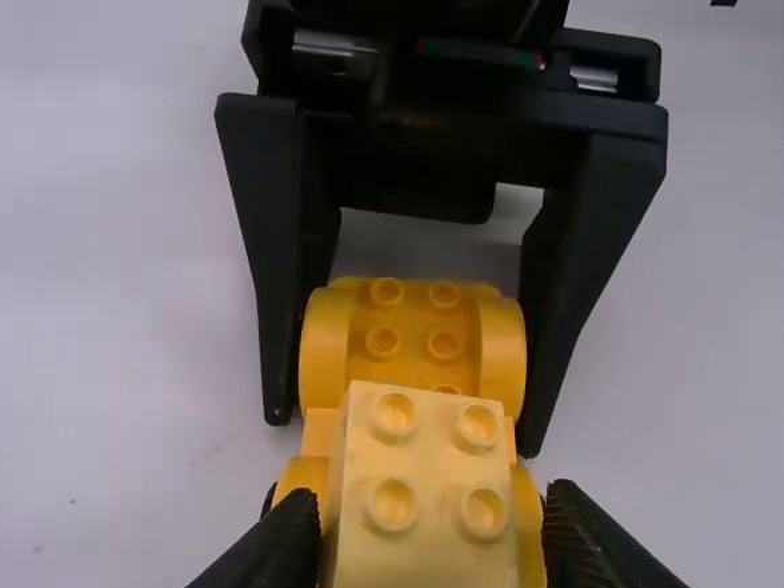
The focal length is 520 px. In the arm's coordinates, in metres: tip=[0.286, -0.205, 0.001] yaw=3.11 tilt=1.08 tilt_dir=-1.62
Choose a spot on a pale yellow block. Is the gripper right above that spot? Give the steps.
Pale yellow block: at (416, 562)
Spot straight below the gripper: (432, 513)
Offset right in the image ~ -0.003 m
Offset up in the image ~ -0.009 m
Image right, in the arm's axes = (cos(yaw), sin(yaw)) = (cos(3.11), sin(3.11)) = (-1.000, 0.032)
Image up, in the arm's axes = (-sin(yaw), cos(yaw)) = (-0.032, -1.000)
Move = offset right * image right + offset up * image up = -0.003 * (-1.000, 0.032) + (-0.009) * (-0.032, -1.000) = (0.003, 0.009) m
New position = tip + move = (0.286, -0.205) + (0.003, 0.009) = (0.289, -0.196) m
Length of the move = sqrt(0.003**2 + 0.009**2) = 0.009 m
Lined up (within 0.02 m)? 0.009 < 0.02, so yes
